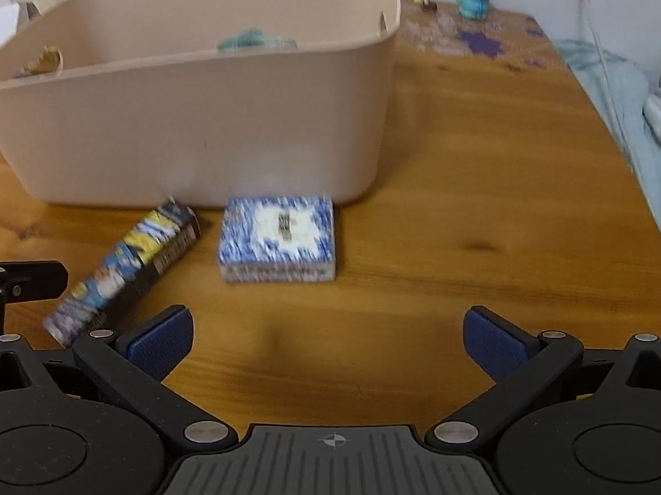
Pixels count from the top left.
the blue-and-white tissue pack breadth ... 63 mm.
